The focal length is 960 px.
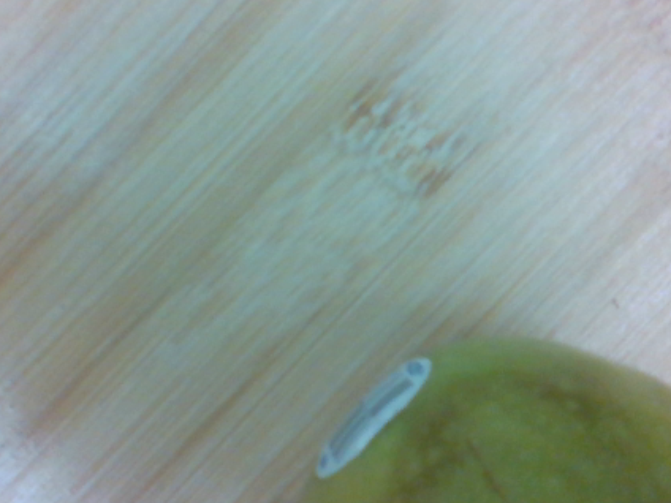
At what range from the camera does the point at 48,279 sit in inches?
5.60

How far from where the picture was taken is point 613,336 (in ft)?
0.532

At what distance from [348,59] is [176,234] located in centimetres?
3.8

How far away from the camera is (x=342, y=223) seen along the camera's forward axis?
15.0cm

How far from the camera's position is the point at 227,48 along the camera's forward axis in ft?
0.466

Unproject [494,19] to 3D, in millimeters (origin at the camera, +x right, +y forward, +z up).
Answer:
(25, 149, 36)

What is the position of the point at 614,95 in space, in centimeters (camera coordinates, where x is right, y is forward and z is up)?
(4.4, 15.5, 2.5)

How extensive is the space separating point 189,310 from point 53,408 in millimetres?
25

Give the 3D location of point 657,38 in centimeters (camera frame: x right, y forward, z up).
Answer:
(5.1, 15.5, 3.4)

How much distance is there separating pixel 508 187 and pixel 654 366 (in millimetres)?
39

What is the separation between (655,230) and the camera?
6.33 inches

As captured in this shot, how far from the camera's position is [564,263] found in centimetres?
15.8

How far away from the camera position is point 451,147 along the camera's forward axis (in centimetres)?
15.2

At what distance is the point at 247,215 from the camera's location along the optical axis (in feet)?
0.482

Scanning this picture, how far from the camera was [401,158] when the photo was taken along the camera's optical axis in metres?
0.150

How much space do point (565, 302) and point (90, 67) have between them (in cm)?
8.4

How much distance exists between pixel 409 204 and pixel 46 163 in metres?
0.056

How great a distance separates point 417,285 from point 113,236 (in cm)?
4.8
